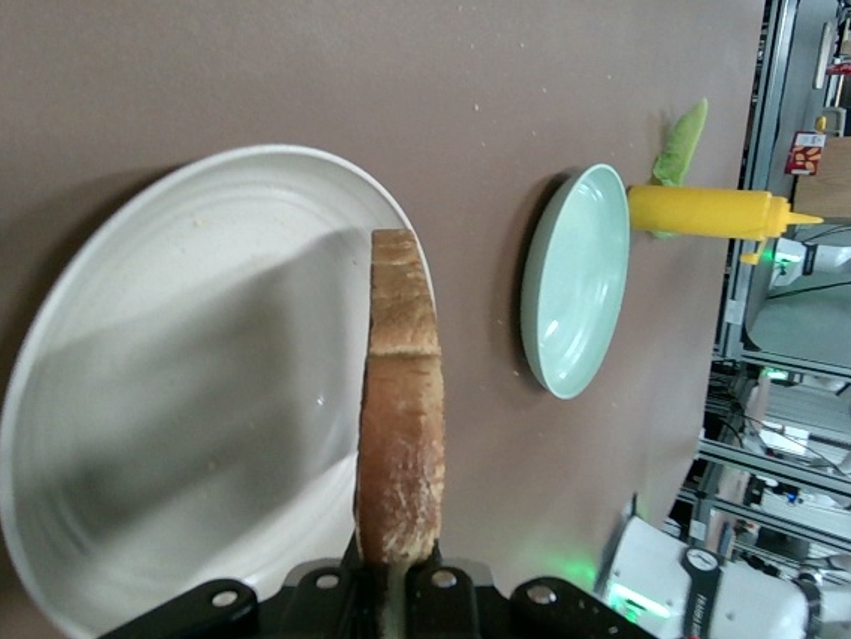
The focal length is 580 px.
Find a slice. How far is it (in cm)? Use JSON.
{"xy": [401, 413], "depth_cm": 11.8}
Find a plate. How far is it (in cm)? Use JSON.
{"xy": [175, 428], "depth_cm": 21.0}
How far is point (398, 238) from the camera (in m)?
0.193
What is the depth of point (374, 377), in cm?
12.6
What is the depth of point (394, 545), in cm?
11.7
